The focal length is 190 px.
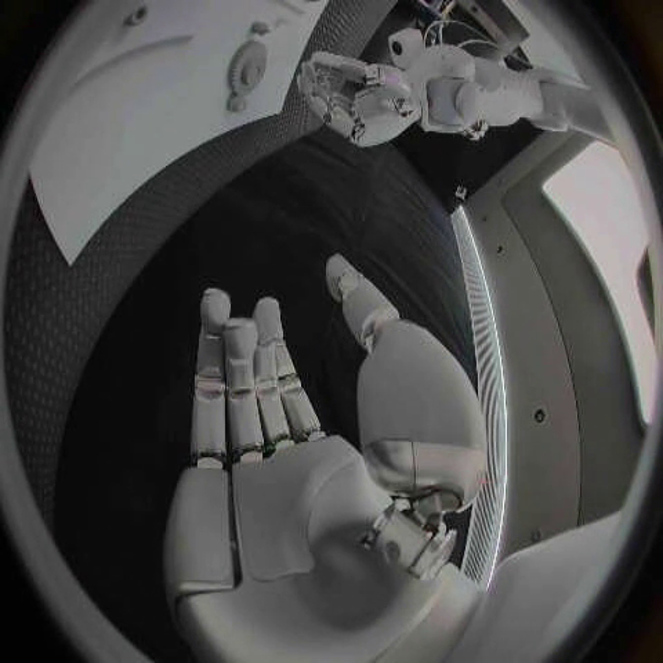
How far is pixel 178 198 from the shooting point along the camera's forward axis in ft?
0.578

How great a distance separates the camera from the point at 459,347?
4.603 feet

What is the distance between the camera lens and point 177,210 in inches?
7.36
